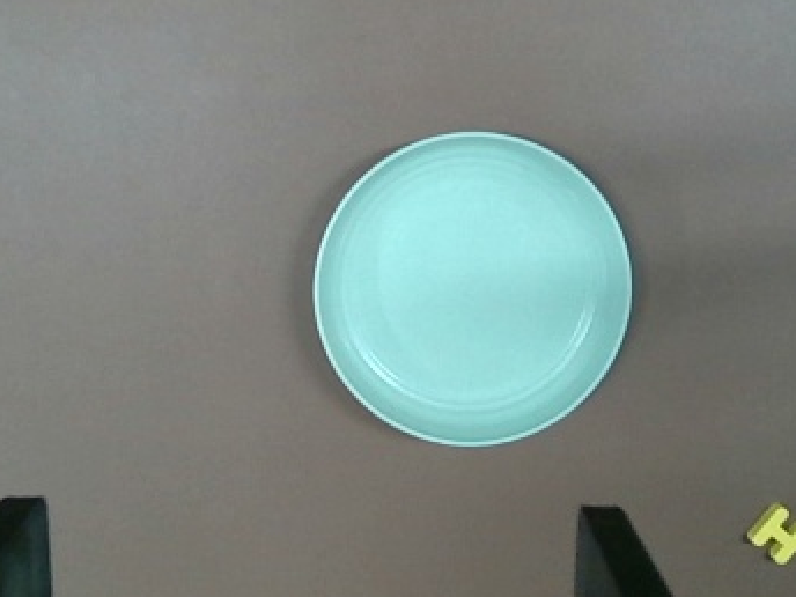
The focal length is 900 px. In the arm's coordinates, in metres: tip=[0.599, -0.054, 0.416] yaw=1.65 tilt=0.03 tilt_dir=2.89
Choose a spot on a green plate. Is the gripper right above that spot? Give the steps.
Green plate: pixel (473, 260)
Spot straight below the gripper: (349, 269)
Gap right in the picture ≈ 0.080 m
Gap up in the picture ≈ 0.004 m
Picture right, in the arm's axes = (cos(yaw), sin(yaw)) = (cos(1.65), sin(1.65)) = (-0.079, 0.997)
Picture up, in the arm's axes = (-sin(yaw), cos(yaw)) = (-0.997, -0.079)
Move = gap right · picture right + gap up · picture up = 0.080 · (-0.079, 0.997) + 0.004 · (-0.997, -0.079) = (-0.010, 0.079) m
Target = tip + move = (0.599, -0.054) + (-0.010, 0.079) = (0.589, 0.025) m
Distance to move = √((-0.010)² + 0.079²) = 0.080 m
Lined up (within 0.02 m)? 0.080 ≥ 0.02, so no
